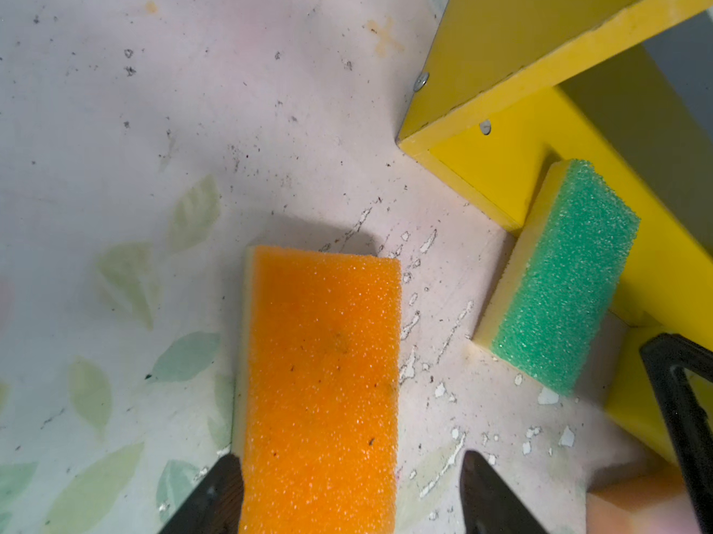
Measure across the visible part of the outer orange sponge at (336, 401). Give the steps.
Real span ≈ 7.1 cm
Edges: (236, 399), (396, 403)
Span in pixels = √((396 - 236)² + (403 - 399)²) = 160 px
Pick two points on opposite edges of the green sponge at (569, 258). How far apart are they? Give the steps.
Real span ≈ 11.6 cm
Edges: (520, 370), (603, 181)
Span in pixels = √((603 - 520)² + (370 - 181)²) = 206 px
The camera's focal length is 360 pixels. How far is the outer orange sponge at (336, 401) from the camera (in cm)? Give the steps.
Distance = focal length · real span / span in pixels = 360 · 7.1 / 160 = 16.0 cm
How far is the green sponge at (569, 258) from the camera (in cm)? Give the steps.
Distance = focal length · real span / span in pixels = 360 · 11.6 / 206 = 20.3 cm
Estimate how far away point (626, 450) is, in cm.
28.3
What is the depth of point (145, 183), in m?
0.143
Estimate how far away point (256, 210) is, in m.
0.162
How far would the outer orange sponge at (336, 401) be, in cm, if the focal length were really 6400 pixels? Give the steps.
Distance = focal length · real span / span in pixels = 6400 · 7.1 / 160 = 284.0 cm
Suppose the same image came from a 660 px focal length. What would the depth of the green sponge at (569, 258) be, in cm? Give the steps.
Distance = focal length · real span / span in pixels = 660 · 11.6 / 206 = 37.2 cm
